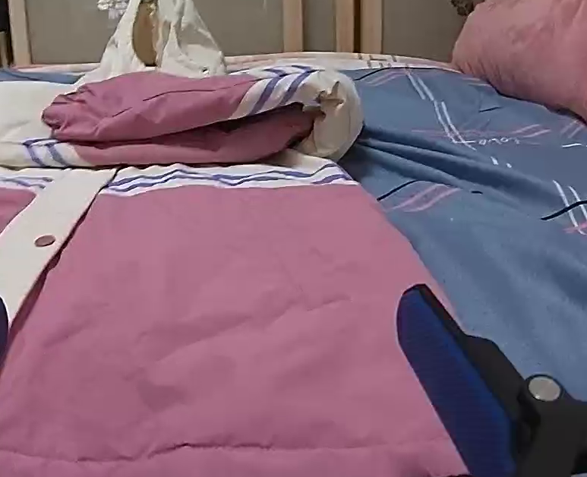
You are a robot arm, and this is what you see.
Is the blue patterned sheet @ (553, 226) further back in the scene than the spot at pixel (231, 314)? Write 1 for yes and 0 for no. 1
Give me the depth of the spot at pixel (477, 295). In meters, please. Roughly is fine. 0.27 m
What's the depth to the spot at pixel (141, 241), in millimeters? 274 mm
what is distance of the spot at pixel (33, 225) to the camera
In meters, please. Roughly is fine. 0.29 m
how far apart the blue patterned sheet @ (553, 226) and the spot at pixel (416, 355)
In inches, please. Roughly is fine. 11 in
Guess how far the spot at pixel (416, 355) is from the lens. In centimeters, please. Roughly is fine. 11 cm
